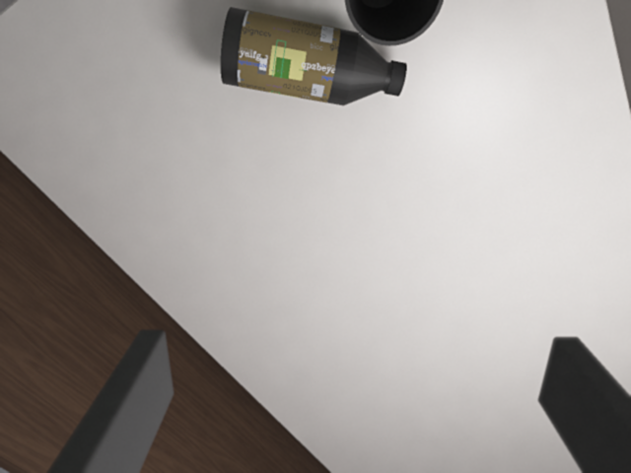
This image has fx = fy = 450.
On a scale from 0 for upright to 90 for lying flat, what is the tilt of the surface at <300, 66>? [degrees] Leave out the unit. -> 87
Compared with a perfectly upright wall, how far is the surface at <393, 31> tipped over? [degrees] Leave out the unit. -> 5
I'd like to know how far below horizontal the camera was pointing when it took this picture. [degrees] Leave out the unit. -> 57
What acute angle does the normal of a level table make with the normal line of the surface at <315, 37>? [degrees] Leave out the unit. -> 50
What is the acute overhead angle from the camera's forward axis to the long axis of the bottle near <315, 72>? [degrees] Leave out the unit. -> 81
